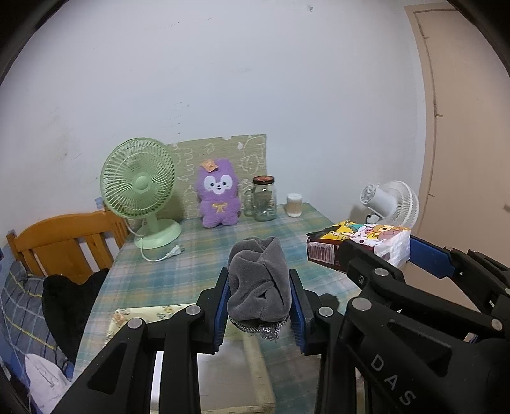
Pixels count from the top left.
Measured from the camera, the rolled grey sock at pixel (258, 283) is 9 cm away.
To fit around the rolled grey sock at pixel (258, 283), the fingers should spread 3 cm.
